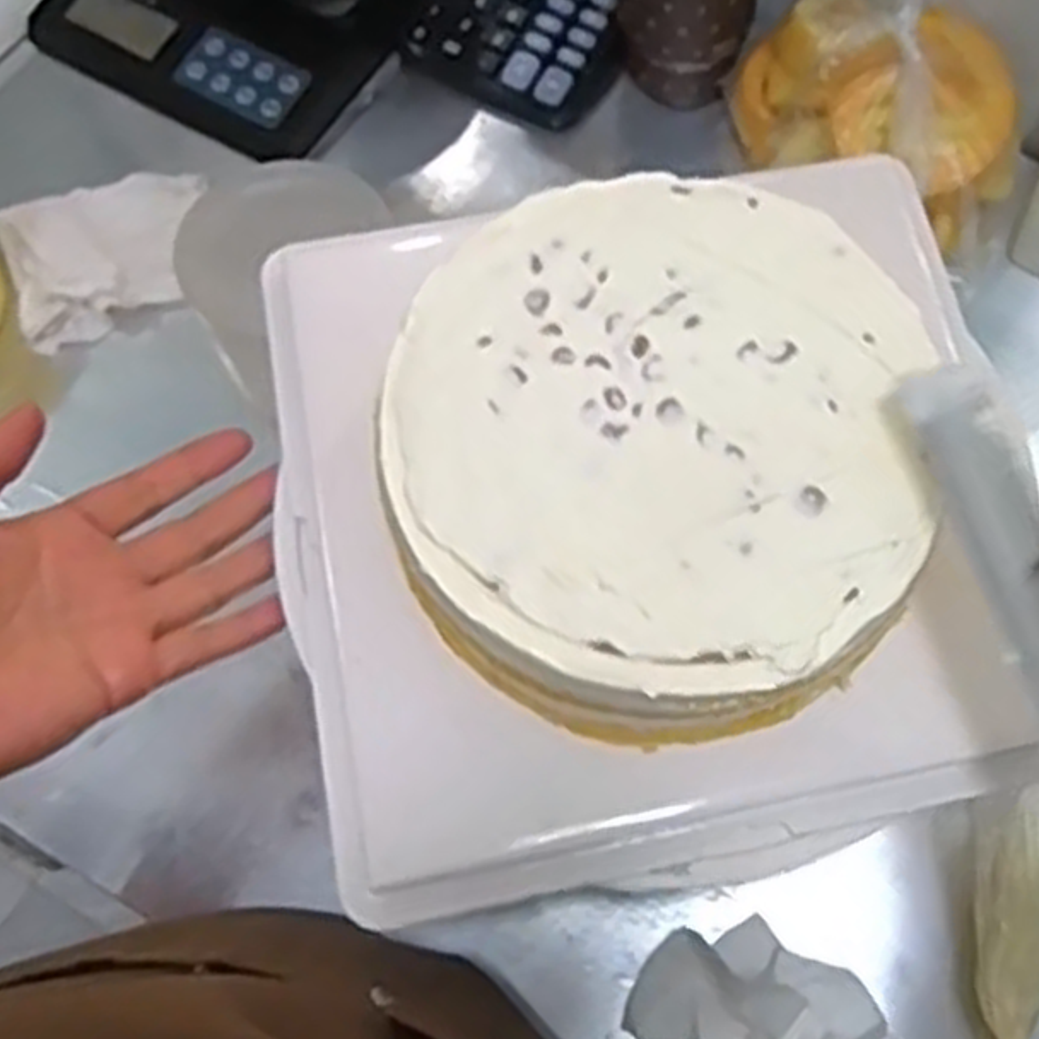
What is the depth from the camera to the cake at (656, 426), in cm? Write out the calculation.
Edges: (652, 172), (652, 748)
True size parallel to the image plane ~ 20.4 cm
Size in the image = 748 - 172 = 576 px
Focal length ~ 1220 px
Distance = focal length * true size / size in the image = 1220 * 20.4 / 576 = 43.2 cm
